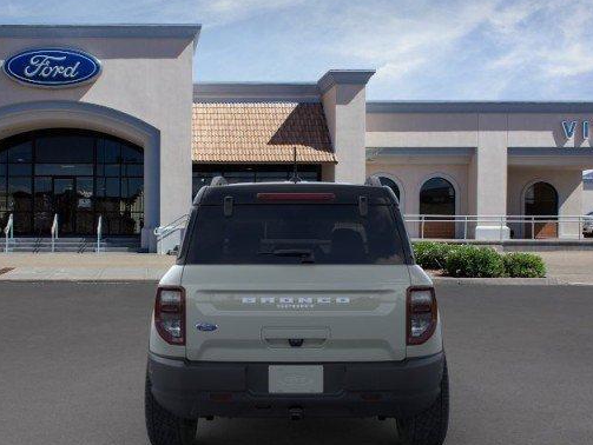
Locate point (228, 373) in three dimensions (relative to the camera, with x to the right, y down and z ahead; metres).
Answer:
(-0.40, 0.89, 4.55)

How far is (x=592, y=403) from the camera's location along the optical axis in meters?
6.58

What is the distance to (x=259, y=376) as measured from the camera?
4566 millimetres

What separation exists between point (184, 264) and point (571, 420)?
3314mm

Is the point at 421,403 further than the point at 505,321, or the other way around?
the point at 505,321

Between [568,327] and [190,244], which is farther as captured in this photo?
[568,327]

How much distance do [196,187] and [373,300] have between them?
26138 mm

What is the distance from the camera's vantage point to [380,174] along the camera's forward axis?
1356 inches

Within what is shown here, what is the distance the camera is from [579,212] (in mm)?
37187

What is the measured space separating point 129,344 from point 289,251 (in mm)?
5242

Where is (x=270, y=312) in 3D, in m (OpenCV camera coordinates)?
(-0.15, 0.53, 4.58)

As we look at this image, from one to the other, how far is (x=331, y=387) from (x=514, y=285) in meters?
14.2

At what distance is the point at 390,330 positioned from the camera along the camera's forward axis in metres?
4.60

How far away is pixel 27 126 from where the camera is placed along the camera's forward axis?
28972 millimetres

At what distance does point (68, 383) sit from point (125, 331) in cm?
319

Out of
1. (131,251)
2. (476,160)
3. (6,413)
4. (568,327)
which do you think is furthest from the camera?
(476,160)

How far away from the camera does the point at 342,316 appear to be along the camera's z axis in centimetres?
459

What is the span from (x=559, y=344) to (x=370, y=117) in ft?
77.5

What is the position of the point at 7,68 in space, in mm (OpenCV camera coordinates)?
(-9789, -5211, 26493)

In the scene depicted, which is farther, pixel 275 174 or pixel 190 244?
pixel 275 174

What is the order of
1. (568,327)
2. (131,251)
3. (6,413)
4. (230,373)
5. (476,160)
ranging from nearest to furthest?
(230,373), (6,413), (568,327), (131,251), (476,160)

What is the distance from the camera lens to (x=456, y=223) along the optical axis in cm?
3358

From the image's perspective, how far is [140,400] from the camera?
6.58 meters
